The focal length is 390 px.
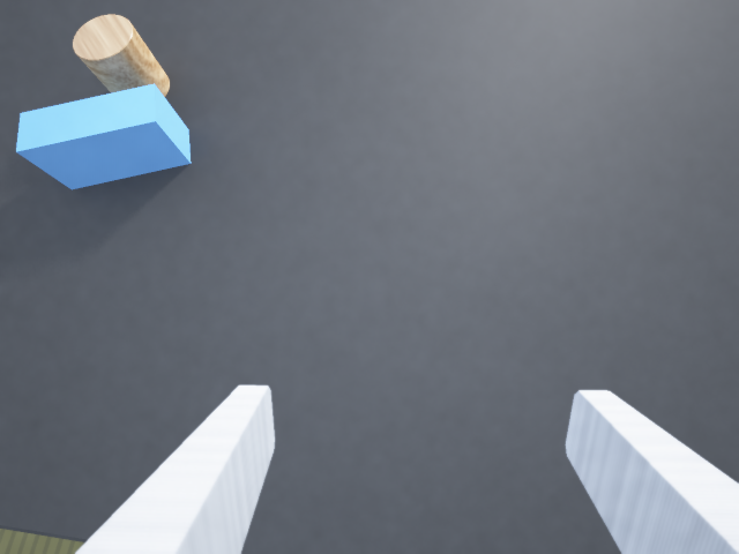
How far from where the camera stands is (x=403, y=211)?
0.219 metres

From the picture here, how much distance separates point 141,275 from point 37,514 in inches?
4.71

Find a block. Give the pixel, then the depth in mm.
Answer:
(105, 137), 208 mm

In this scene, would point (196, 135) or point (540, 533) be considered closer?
point (540, 533)

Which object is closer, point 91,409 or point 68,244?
point 91,409

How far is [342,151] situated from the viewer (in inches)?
9.26

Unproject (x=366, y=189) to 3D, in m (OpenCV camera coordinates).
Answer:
(-0.002, -0.050, 0.225)

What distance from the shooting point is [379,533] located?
0.170 meters

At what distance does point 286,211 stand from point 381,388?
0.111 m

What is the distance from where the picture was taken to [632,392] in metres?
0.181

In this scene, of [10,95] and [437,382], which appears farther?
[10,95]

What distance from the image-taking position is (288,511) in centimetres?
17.5

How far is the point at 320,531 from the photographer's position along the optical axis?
17.1 cm

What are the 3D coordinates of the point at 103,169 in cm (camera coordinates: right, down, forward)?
(-15.6, -6.3, 22.9)

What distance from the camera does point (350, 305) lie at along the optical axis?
20.4 centimetres

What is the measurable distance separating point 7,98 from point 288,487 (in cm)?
31.6

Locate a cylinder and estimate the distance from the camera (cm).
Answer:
(118, 54), 22.1 cm

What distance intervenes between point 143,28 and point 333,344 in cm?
27.0

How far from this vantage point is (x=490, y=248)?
20.9cm
